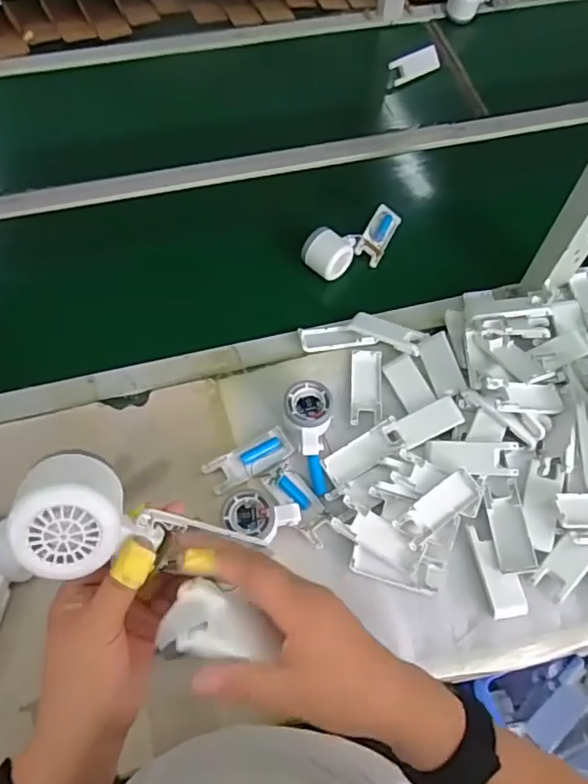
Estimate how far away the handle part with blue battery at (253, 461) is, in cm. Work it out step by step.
Opposite edges: (214, 490), (294, 448)
Real size ≈ 10.9 cm
Size in the image = √((294 − 214)² + (490 − 448)²) = 90 px
Focal length ≈ 570 px
Distance = focal length × real size / size in the image = 570 × 10.9 / 90 = 69.0 cm
